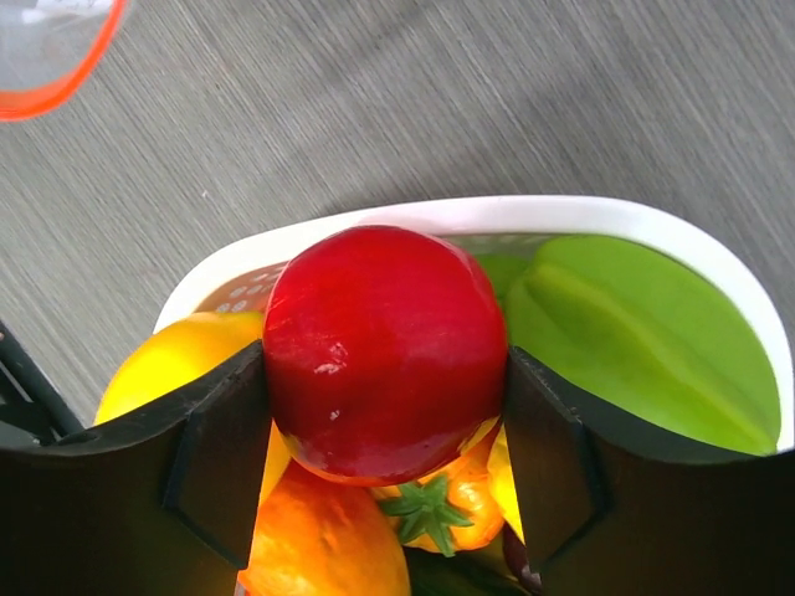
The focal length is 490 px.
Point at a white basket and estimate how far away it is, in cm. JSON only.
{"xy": [522, 215], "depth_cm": 15.8}
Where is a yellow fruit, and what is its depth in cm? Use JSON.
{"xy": [175, 365], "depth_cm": 15.2}
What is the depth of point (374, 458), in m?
0.123
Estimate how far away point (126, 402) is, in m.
0.154
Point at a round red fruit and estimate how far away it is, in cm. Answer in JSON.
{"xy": [379, 354], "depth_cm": 11.8}
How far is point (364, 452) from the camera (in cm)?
12.2
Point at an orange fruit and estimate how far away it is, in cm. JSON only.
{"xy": [324, 546], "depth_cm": 18.2}
